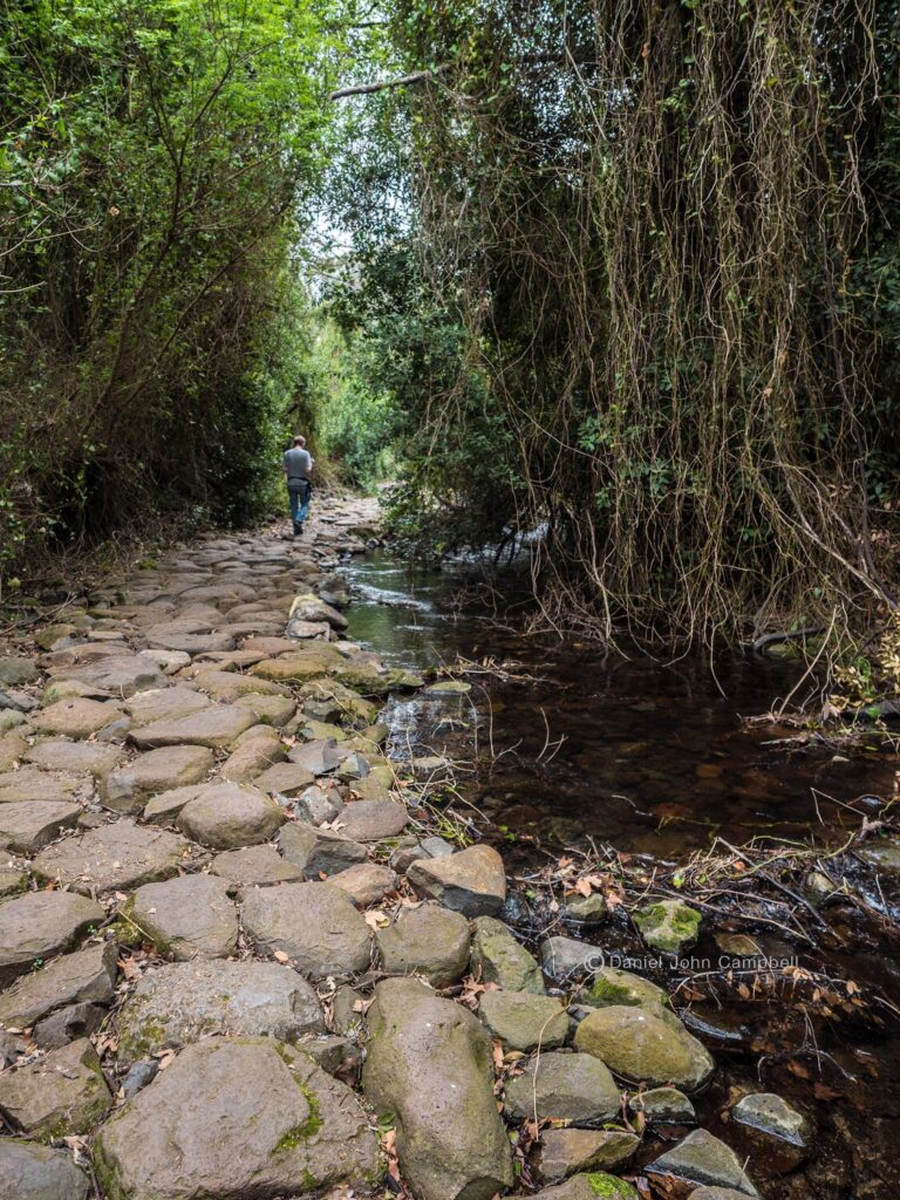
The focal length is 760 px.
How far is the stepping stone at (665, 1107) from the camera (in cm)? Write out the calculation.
Endpoints: (628, 1104), (692, 1104)
True size ≈ 15.6 cm
Apparent size = 692 - 628 = 64 px
Distance = focal length × true size / apparent size = 760 × 15.6 / 64 = 185.2 cm
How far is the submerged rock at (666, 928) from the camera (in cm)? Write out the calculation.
Endpoints: (632, 919), (702, 919)
True size ≈ 23.2 cm
Apparent size = 702 - 632 = 70 px
Distance = focal length × true size / apparent size = 760 × 23.2 / 70 = 251.9 cm
